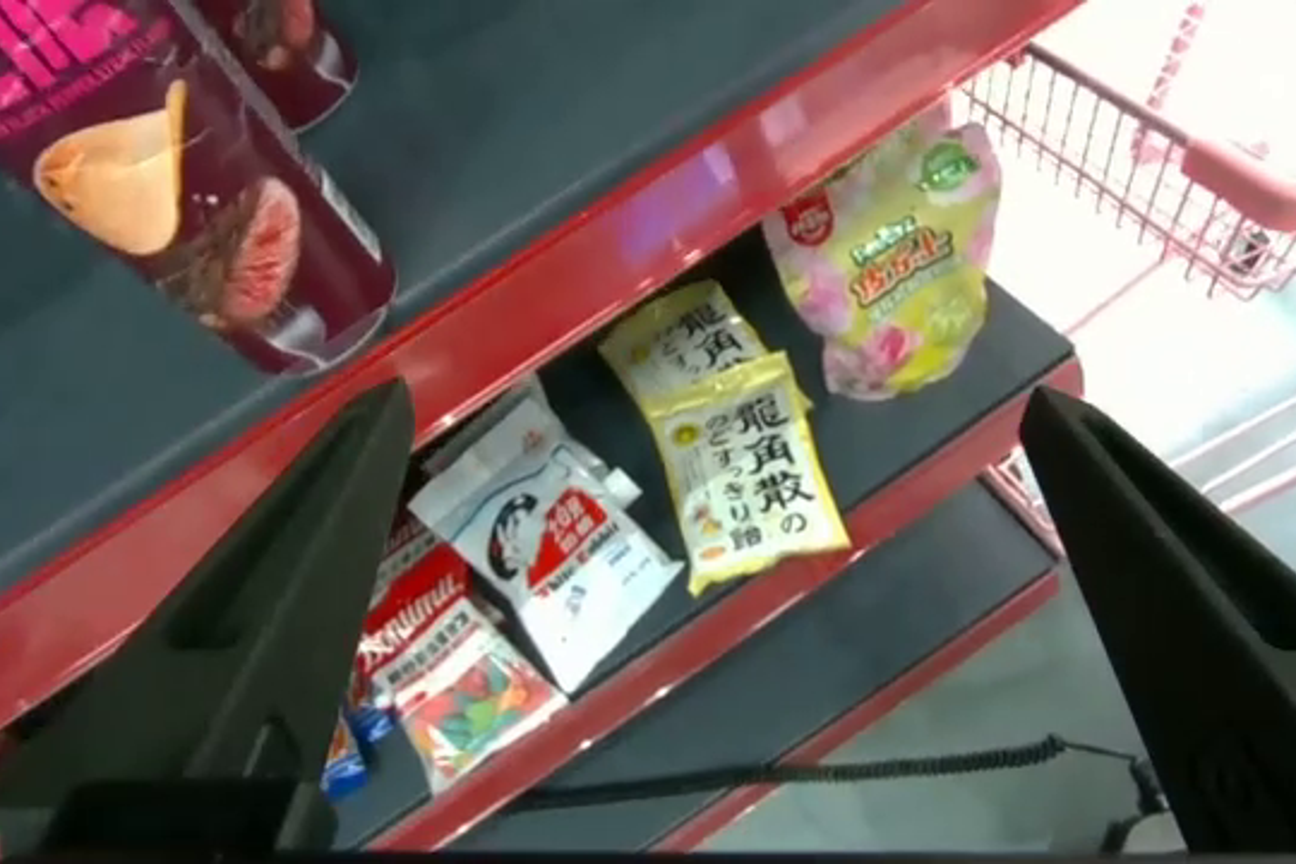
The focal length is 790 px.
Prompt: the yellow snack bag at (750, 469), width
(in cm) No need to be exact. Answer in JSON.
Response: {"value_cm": 12}

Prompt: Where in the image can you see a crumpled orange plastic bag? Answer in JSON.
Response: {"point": null}

